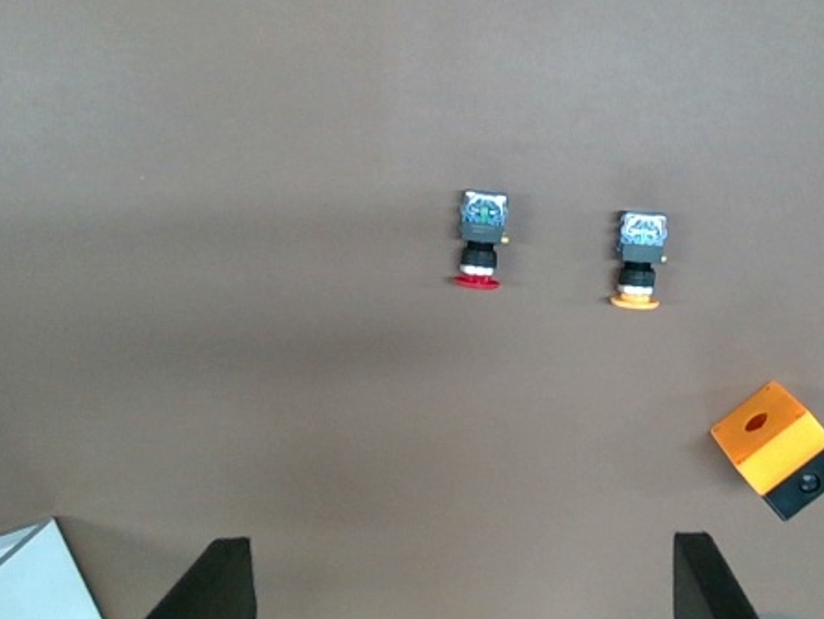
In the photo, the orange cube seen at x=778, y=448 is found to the right of the gripper.
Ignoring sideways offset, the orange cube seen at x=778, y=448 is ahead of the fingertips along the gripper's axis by 376 mm.
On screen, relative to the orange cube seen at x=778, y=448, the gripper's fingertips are lower.
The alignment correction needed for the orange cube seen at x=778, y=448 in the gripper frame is 222 mm right and 109 mm down.
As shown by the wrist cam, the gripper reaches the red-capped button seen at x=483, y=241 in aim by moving up.
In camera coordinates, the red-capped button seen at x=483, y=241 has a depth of 561 mm.
